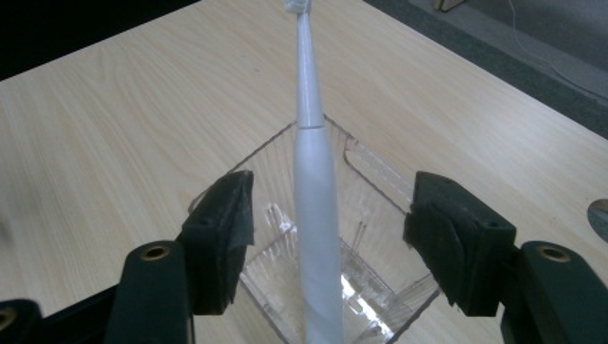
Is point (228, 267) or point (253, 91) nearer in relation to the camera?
point (228, 267)

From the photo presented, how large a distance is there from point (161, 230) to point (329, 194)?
16.9cm

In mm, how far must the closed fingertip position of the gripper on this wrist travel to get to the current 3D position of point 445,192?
41

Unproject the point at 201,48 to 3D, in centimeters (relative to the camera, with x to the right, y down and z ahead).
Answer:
(-13.0, -16.1, 39.9)

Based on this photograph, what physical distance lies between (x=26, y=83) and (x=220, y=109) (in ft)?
0.809

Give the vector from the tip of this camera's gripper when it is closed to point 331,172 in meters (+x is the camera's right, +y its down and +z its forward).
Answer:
(0.007, -0.008, 0.059)

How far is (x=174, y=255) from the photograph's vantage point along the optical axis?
0.209ft

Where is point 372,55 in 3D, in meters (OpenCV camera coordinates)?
(0.087, -0.147, 0.386)

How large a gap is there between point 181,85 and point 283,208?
22.5 cm

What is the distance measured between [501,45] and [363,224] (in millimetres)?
1626

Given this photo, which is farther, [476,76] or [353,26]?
[353,26]

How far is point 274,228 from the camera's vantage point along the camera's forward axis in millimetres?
241

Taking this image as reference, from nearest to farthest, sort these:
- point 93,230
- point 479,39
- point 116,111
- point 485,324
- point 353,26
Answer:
point 485,324 < point 93,230 < point 116,111 < point 353,26 < point 479,39

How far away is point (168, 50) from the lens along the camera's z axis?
0.398m

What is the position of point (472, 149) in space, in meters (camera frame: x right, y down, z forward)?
(0.168, -0.023, 0.307)

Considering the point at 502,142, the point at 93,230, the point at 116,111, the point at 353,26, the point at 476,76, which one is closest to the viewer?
the point at 93,230

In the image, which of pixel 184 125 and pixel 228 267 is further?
pixel 184 125

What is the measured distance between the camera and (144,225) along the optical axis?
10.53 inches

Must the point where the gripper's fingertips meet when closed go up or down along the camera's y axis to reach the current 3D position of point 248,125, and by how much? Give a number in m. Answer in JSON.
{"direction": "up", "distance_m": 0.058}

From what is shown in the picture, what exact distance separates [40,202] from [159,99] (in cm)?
15.1

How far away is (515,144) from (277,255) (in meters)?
0.259

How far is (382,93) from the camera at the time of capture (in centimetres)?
35.0

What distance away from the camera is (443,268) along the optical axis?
0.264 ft

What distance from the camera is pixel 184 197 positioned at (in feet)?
0.923

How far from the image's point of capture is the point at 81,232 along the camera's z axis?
26.5 cm

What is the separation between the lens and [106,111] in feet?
1.125

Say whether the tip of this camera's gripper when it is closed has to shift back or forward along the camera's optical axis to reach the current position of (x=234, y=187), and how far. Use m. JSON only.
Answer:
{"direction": "back", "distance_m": 0.025}
